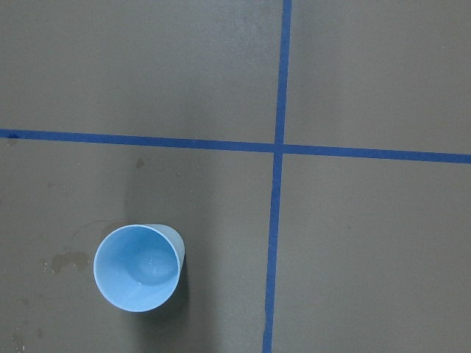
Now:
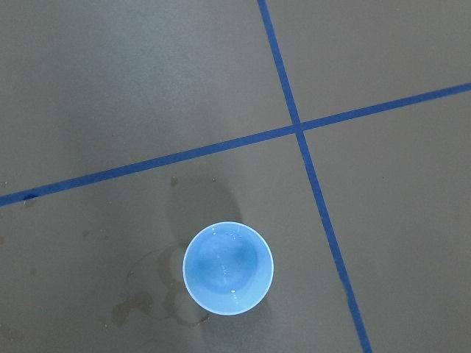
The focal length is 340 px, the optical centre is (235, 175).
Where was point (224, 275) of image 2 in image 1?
[154, 265]
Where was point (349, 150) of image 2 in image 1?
[324, 188]
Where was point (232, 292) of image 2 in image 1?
[153, 284]
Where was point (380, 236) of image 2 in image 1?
[322, 283]
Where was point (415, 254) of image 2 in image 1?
[352, 314]
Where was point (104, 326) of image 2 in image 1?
[43, 269]
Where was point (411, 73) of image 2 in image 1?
[429, 127]
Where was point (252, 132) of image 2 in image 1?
[230, 139]
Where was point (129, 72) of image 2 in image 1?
[131, 44]
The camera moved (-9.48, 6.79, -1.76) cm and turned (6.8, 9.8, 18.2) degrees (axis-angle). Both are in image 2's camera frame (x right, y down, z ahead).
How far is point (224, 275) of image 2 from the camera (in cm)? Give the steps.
In image 1: (154, 265)
Lens distortion: small
Corrected for the turn = (154, 265) rotated by (-6.8, -9.8, -18.2) degrees = (128, 348)
Disparity in x = 128 - 224 = -96 px
Pixels from centre = 128 - 235 = -107 px
Depth = (focal length × move right - pixels from centre × move ahead) / disparity = (340 × (-9.48) - (-107) × (-1.76)) / (-96) = (-3223.2 - 188.32) / (-96) = -3411.52 / (-96) = 35.5 cm
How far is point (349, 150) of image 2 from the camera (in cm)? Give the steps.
In image 1: (324, 188)
Lens distortion: small
Corrected for the turn = (324, 188) rotated by (-6.8, -9.8, -18.2) degrees = (271, 208)
Disparity in x = 271 - 349 = -78 px
Pixels from centre = 271 - 235 = 36 px
Depth = (focal length × move right - pixels from centre × move ahead) / disparity = (340 × (-9.48) - 36 × (-1.76)) / (-78) = (-3223.2 - (-63.36)) / (-78) = -3159.84 / (-78) = 40.5 cm
